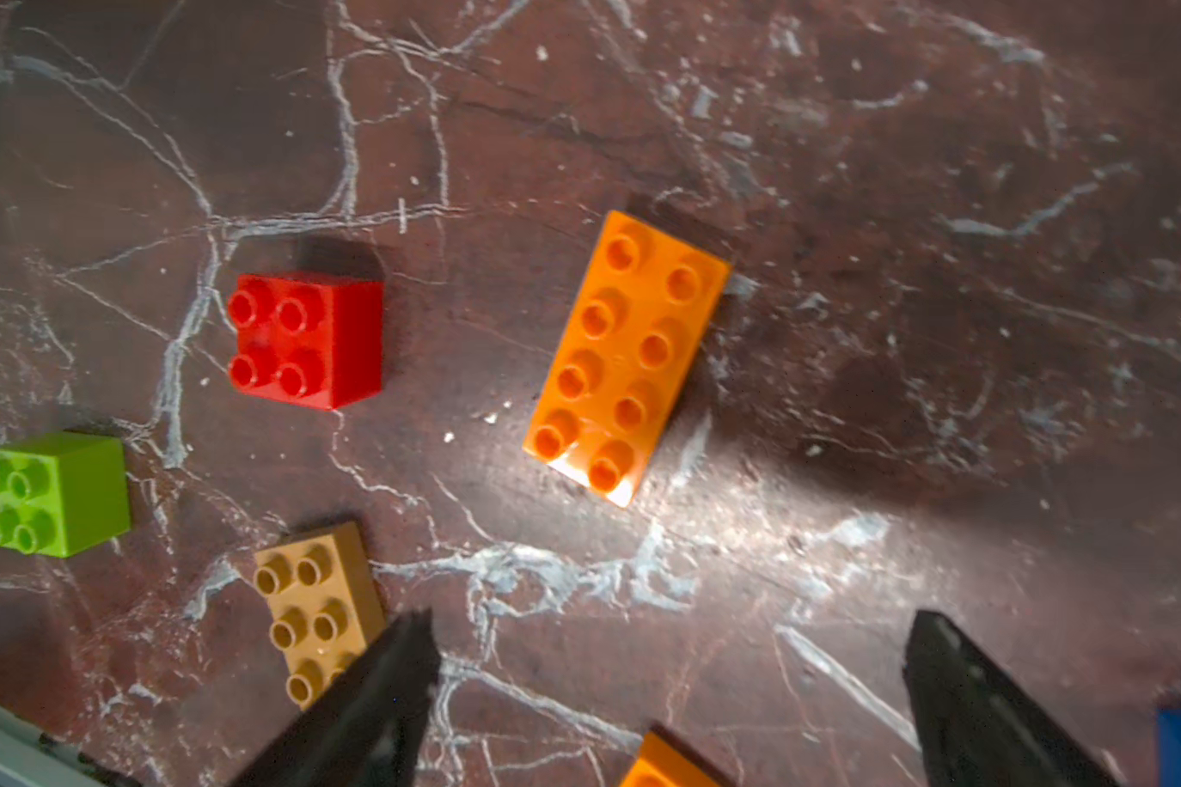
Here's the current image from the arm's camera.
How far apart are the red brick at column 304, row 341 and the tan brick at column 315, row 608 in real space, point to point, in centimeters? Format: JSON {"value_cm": 8.0}
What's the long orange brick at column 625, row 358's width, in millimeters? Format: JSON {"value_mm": 33}
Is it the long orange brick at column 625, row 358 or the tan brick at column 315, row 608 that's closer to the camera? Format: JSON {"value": "long orange brick"}
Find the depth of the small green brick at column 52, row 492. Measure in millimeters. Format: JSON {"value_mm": 185}
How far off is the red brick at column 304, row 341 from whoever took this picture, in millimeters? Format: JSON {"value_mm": 155}
